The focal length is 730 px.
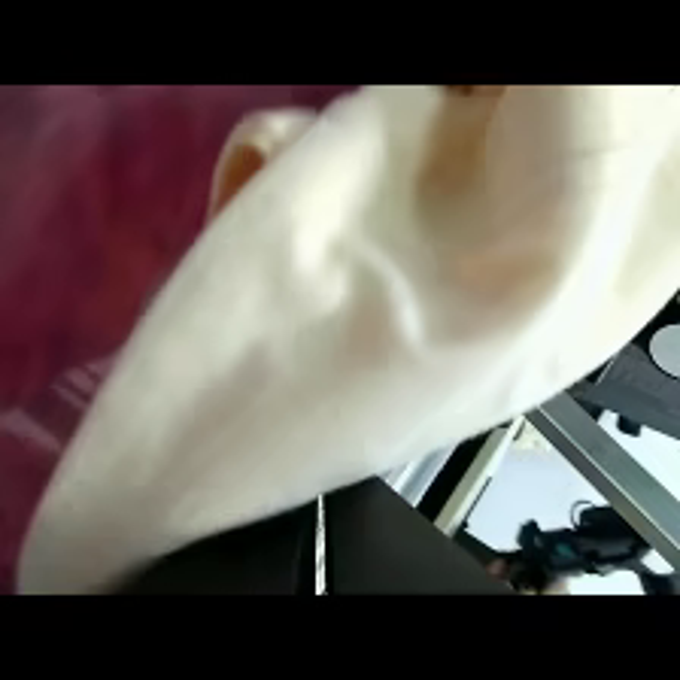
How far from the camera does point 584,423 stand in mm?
474

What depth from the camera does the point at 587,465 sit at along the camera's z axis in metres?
0.46

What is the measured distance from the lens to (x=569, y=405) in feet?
1.57

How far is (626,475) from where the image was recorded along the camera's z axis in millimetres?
455
